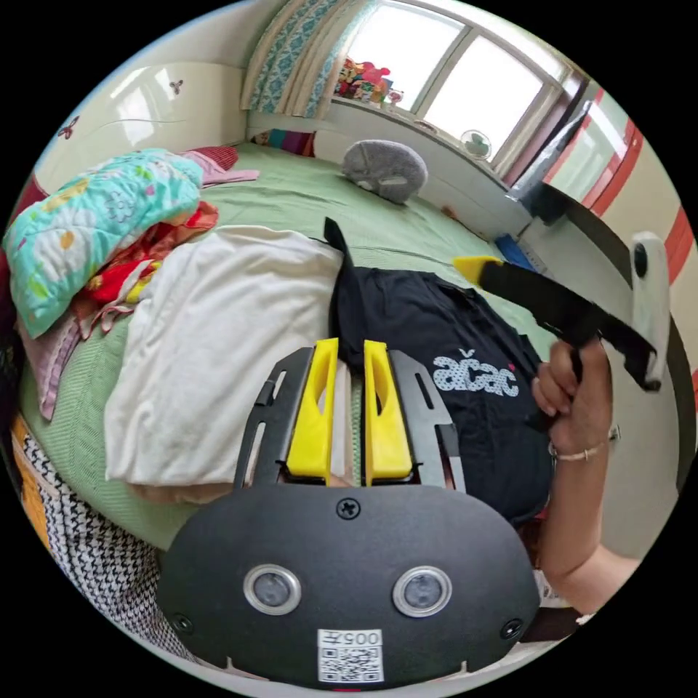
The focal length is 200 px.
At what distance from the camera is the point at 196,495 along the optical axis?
0.511 feet

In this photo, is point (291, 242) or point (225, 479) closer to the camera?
point (225, 479)

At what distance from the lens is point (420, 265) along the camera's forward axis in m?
0.650

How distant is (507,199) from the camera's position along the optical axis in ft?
3.713

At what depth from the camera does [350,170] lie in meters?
0.914

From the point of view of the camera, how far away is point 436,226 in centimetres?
104.3

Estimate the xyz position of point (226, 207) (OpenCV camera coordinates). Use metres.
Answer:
(-0.420, -0.479, 0.495)

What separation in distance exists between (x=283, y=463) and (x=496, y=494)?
52.0 cm

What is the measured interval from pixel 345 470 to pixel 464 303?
0.595 meters

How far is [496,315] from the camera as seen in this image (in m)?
0.642

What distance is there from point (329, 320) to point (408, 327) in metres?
0.234

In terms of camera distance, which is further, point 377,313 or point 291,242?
point 377,313

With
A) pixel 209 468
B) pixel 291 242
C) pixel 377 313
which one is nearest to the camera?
pixel 209 468

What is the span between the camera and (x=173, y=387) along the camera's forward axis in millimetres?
152

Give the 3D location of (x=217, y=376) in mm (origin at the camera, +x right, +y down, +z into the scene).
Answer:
(-142, 26, 184)

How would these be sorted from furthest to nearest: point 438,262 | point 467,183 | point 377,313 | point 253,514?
point 467,183
point 438,262
point 377,313
point 253,514

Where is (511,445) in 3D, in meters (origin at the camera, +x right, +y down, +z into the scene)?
(0.412, 0.242, 0.401)

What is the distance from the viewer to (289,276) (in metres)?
0.271

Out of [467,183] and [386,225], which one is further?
[467,183]

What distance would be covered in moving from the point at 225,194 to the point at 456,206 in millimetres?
1654

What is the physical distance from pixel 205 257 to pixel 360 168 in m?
1.160

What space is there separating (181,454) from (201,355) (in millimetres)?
104

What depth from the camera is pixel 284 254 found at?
272 mm
